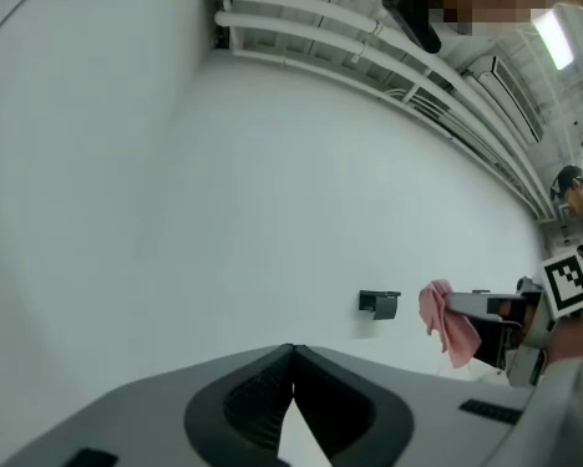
- Which of pixel column 147, row 141 and pixel column 187, row 136 is at the front, depth-wise?
= pixel column 147, row 141
- Which of pixel column 391, row 101 and the wall at column 263, row 188 is at the front, depth-wise?
= wall at column 263, row 188
- Which of pixel column 203, row 165 and pixel column 136, row 282 is at the front, depth-wise?
= pixel column 136, row 282
- Which of pixel column 430, row 280 and pixel column 206, row 293 is at the front, depth-wise?
= pixel column 206, row 293
- What's the straight distance from pixel column 187, row 136 over to the wall at column 263, row 188? (in cm) Just the number.
= 48.9
